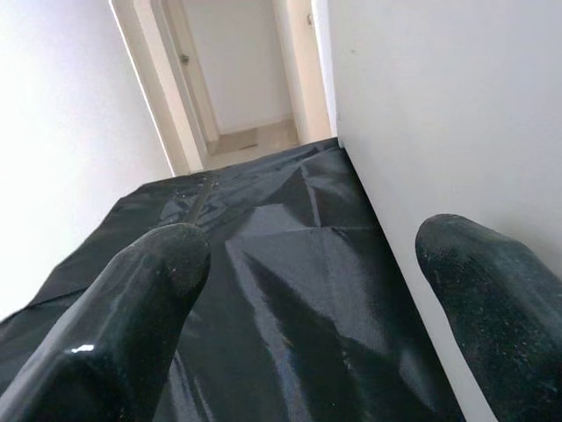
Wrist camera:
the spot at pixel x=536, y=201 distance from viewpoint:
9 cm.
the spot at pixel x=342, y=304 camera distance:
21 cm.
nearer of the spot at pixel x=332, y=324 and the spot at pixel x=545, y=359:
The spot at pixel x=545, y=359.
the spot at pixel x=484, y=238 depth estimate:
8 cm.
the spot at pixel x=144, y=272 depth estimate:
7 cm.
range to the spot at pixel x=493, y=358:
7 cm.
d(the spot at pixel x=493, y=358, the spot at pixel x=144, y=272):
7 cm.
